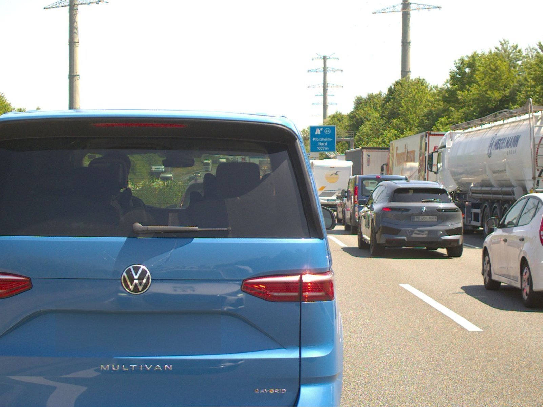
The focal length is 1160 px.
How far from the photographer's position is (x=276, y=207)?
16.9ft

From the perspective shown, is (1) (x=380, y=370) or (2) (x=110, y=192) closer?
(2) (x=110, y=192)

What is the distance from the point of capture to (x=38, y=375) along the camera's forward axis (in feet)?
16.3

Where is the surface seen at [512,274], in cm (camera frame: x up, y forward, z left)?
(-99, 1634, -337)

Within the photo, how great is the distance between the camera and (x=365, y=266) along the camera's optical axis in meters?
22.3

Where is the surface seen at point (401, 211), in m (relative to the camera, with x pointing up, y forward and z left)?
(-0.17, 24.97, -2.79)

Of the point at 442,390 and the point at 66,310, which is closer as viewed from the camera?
the point at 66,310

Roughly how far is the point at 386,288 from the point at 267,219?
41.3 feet

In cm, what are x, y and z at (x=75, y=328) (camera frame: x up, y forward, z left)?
(-53, 500, 84)

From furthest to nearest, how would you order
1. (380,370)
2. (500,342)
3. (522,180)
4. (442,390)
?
1. (522,180)
2. (500,342)
3. (380,370)
4. (442,390)

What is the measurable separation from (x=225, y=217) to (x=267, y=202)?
0.20 meters

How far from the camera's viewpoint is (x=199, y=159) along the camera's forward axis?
5110mm

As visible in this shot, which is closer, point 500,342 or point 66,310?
point 66,310

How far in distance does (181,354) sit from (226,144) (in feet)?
3.05

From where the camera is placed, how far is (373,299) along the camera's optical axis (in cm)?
1582

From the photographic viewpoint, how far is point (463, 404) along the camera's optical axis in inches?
323

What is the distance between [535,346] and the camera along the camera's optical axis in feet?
37.5

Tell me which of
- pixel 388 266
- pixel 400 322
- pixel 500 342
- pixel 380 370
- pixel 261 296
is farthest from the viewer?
pixel 388 266

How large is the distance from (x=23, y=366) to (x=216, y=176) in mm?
1166

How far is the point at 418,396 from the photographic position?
854cm

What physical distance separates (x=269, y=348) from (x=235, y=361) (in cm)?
16

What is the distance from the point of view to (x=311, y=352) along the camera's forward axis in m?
5.07

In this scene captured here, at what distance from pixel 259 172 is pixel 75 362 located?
3.75ft
